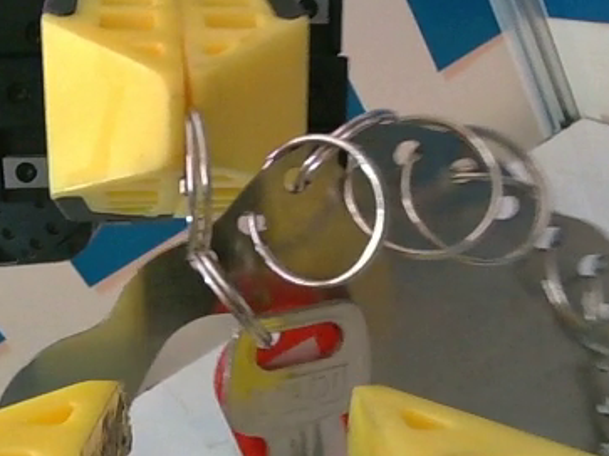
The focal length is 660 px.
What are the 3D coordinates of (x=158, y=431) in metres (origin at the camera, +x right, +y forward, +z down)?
(-0.163, 0.737, 0.226)

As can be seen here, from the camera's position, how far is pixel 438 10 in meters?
0.826

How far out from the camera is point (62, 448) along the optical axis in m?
0.070

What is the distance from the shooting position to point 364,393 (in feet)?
0.297

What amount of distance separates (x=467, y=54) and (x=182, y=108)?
0.821 metres

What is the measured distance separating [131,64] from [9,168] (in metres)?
0.094

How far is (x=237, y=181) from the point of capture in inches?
4.34

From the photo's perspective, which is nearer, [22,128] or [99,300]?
[22,128]

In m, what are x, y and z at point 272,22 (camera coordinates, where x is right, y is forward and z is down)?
(-0.006, 0.122, -0.039)

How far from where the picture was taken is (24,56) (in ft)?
0.530

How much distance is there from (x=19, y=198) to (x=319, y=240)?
0.094 m

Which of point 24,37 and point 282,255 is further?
point 24,37

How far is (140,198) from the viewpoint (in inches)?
4.44

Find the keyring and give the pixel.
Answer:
(195, 170)

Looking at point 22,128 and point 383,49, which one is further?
point 383,49

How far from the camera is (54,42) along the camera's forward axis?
11.0 cm

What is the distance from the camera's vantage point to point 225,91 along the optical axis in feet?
0.338

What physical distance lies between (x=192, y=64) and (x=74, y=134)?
2.5 centimetres
